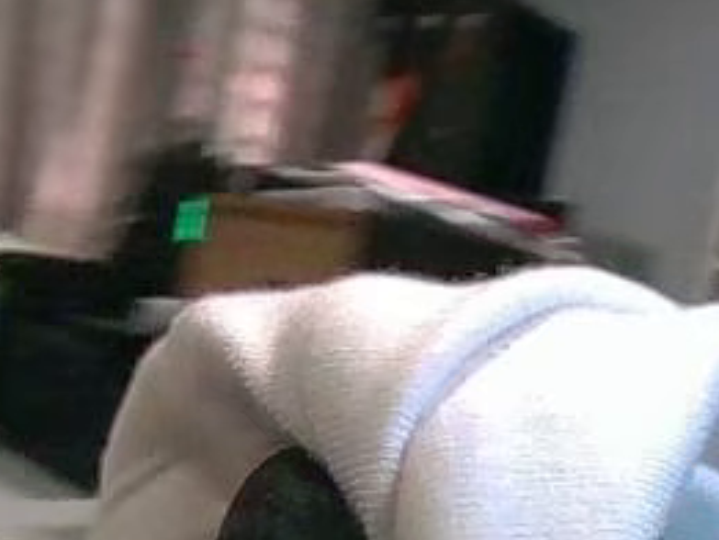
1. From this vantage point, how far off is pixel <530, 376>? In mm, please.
73 millimetres from the camera.
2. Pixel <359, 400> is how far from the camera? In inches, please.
I'd estimate 2.9 inches.
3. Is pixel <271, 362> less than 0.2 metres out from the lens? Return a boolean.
True
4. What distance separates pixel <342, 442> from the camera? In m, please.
Depth: 0.075 metres.
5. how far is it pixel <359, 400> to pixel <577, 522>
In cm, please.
Around 1.8 centimetres.
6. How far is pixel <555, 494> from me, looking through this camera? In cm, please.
Pixel <555, 494> sits about 6.4 centimetres away.
